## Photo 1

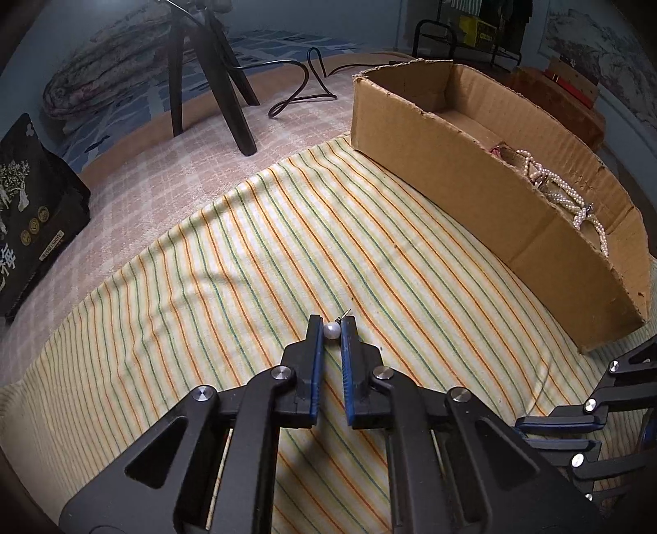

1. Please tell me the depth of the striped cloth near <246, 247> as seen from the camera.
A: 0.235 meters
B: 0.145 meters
B: 0.145 meters
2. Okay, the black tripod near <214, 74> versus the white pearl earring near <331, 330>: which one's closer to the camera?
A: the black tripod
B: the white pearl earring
B: the white pearl earring
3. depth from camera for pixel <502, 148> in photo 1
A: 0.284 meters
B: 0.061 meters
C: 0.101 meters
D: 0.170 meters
D: 0.170 meters
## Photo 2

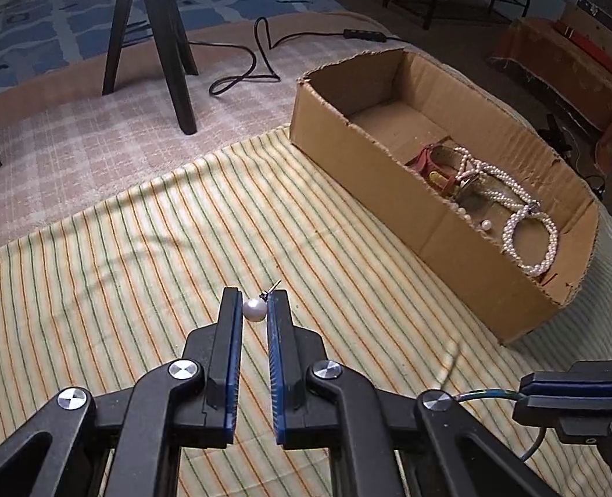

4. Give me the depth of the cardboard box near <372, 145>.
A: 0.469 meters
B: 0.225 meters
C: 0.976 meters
B: 0.225 meters
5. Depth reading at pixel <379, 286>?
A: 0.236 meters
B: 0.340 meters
A: 0.236 meters
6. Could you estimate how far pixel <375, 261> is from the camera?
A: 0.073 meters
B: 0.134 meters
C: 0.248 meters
C: 0.248 meters
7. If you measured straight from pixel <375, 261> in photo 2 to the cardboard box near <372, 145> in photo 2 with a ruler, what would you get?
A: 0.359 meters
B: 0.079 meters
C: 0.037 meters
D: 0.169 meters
B: 0.079 meters
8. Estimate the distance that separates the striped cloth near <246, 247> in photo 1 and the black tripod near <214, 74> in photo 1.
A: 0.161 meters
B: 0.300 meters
A: 0.161 meters
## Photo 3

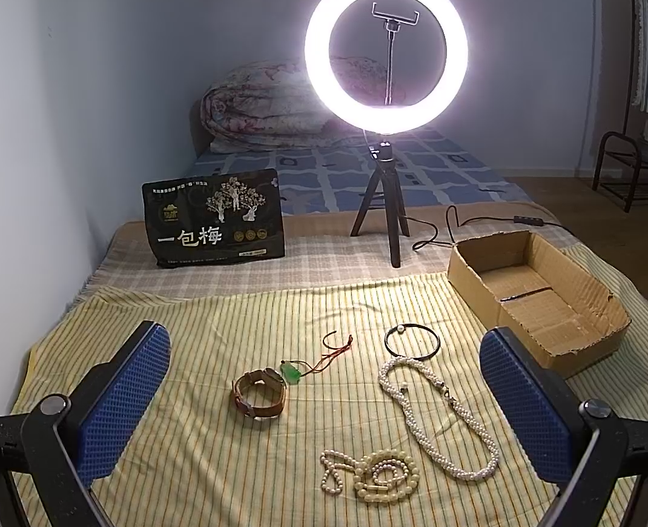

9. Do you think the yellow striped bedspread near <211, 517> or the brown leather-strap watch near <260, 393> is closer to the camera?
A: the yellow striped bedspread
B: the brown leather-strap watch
A: the yellow striped bedspread
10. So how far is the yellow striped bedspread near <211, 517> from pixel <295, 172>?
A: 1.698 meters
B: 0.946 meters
B: 0.946 meters
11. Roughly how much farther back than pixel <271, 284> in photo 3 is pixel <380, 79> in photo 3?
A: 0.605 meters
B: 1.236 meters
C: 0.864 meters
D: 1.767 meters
A: 0.605 meters
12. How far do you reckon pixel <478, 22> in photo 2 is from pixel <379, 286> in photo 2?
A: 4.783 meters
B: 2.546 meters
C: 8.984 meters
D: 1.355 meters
B: 2.546 meters
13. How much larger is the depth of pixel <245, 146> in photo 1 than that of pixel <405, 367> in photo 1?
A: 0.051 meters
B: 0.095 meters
B: 0.095 meters
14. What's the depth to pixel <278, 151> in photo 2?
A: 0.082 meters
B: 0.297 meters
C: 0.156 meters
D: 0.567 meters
B: 0.297 meters
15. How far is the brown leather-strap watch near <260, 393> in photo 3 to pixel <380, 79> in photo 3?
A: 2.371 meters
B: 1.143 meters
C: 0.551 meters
B: 1.143 meters
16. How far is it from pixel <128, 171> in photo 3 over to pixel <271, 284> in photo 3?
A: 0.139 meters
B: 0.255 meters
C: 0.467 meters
C: 0.467 meters
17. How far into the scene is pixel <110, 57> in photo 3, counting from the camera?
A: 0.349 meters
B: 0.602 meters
B: 0.602 meters
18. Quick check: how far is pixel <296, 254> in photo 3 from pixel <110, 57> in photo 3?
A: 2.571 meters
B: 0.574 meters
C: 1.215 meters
B: 0.574 meters
